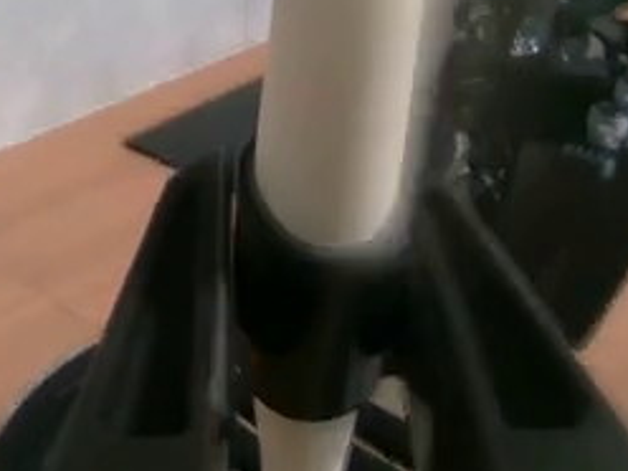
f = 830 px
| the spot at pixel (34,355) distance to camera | 50.6cm. |
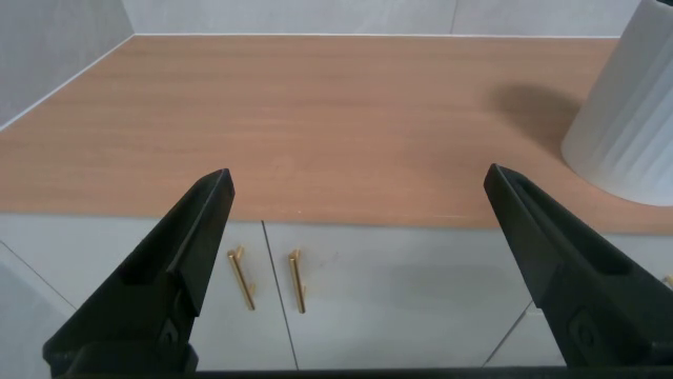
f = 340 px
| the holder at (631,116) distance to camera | 37.3cm. |
